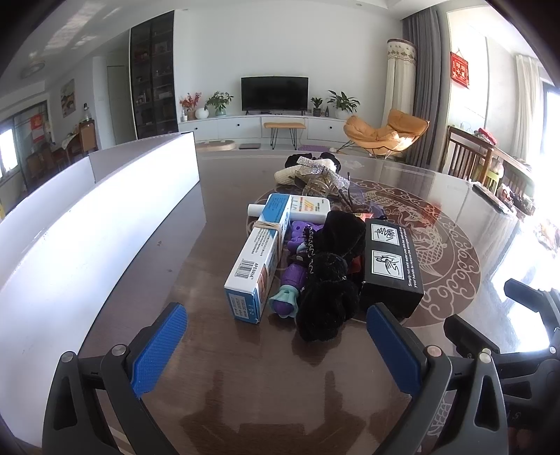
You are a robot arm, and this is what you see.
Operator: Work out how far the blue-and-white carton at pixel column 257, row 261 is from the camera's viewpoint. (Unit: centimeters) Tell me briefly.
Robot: Estimated at 15.8 centimetres.
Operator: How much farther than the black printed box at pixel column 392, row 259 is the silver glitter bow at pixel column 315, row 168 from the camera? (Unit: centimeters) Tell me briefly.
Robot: About 12.6 centimetres.
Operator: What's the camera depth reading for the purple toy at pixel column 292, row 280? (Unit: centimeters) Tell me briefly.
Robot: It's 17.1 centimetres away.
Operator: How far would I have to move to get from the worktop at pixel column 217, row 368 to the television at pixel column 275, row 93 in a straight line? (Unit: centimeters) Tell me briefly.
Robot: Somewhere around 296.0 centimetres.
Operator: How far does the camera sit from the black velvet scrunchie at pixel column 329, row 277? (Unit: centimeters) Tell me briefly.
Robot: Estimated at 14.7 centimetres.
